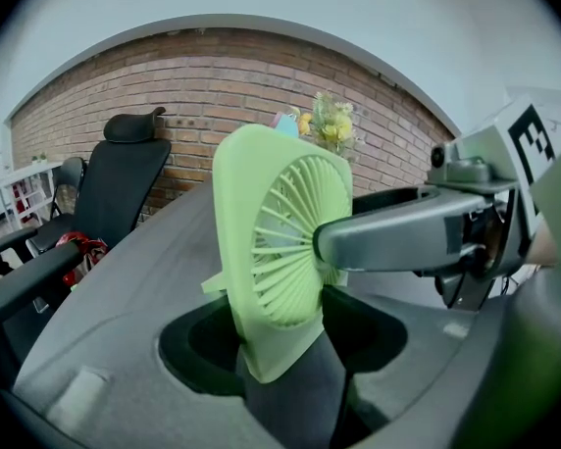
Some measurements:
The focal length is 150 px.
Prompt: What's the distance to the spot at (276, 325) from the camera position? Tell me briefly.
Response: That's 8.2 cm.

Prompt: For the log: distance between the spot at (397, 115) and the spot at (394, 195)? Tell me briefly.
Response: I'd say 88.4 cm.

Prompt: Using depth, how far is the spot at (267, 308) from the spot at (367, 234)? Tell me briefly.
Response: Just about 6.5 cm.

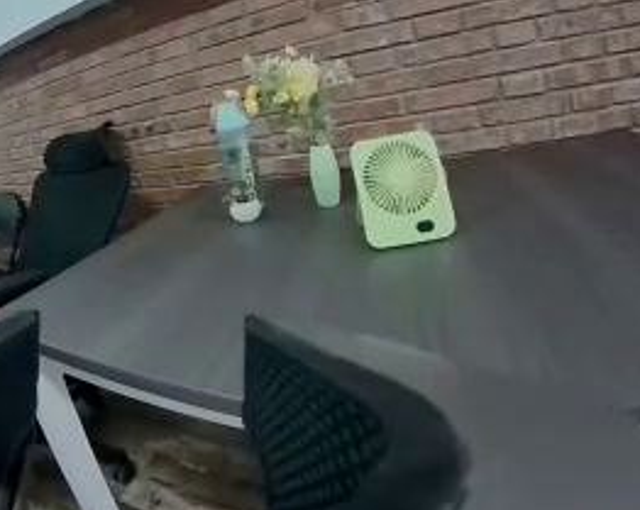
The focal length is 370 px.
Prompt: What's the distance to the spot at (116, 10) from the camera position? Tell me briefly.
Response: That's 89.4 cm.

Prompt: For the log: distance between the spot at (81, 291) and the spot at (328, 308)? Tell me briefly.
Response: I'd say 37.4 cm.

Prompt: Using depth, how far is the spot at (191, 233) from the spot at (10, 23)? Tell me briefly.
Response: Just about 110.4 cm.

